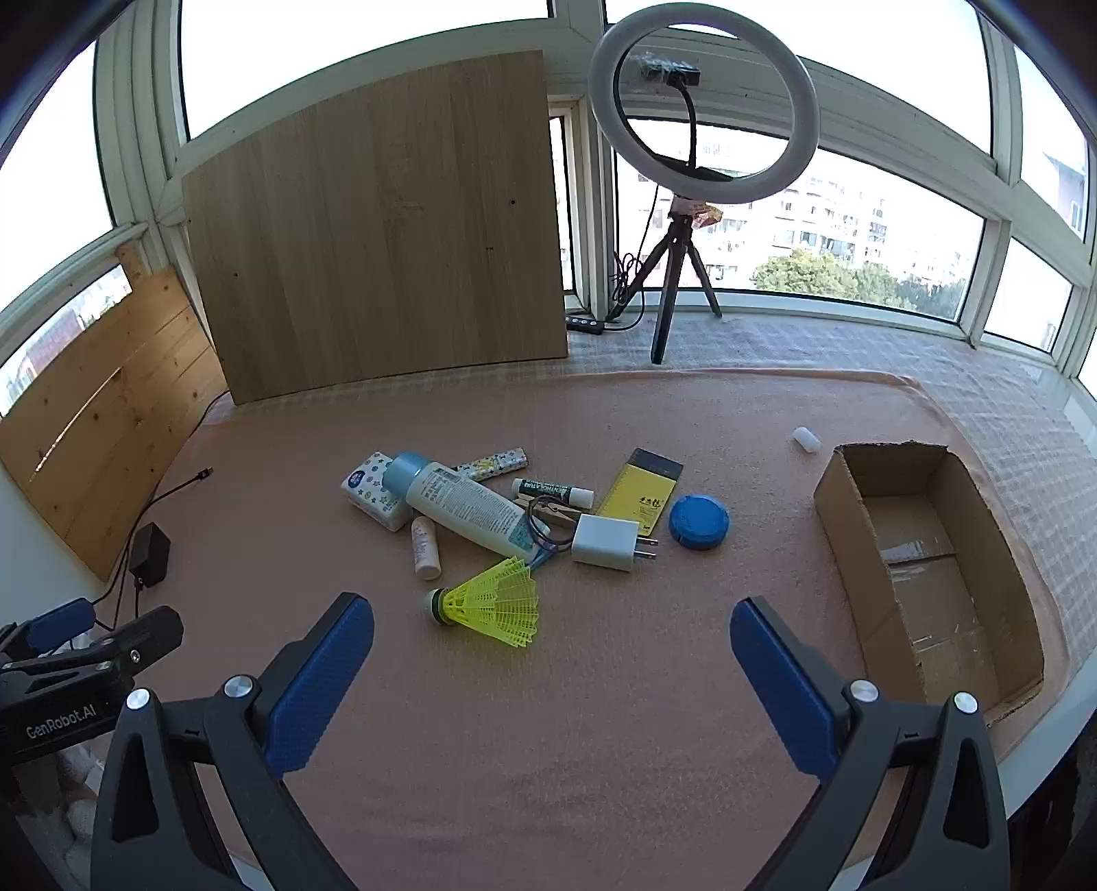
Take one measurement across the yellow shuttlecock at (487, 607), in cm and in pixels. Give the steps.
Real size: about 4.9 cm
Edges: (474, 576), (503, 643)
Size in the image = sqrt((503 - 474)^2 + (643 - 576)^2) = 73 px
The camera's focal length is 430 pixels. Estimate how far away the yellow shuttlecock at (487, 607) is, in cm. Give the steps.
Distance = focal length * real size / size in the image = 430 * 4.9 / 73 = 28.9 cm
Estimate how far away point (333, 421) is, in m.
0.48
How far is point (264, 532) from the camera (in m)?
0.36
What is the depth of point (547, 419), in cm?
43.8
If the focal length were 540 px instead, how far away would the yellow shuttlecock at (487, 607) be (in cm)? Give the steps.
Distance = focal length * real size / size in the image = 540 * 4.9 / 73 = 36.2 cm
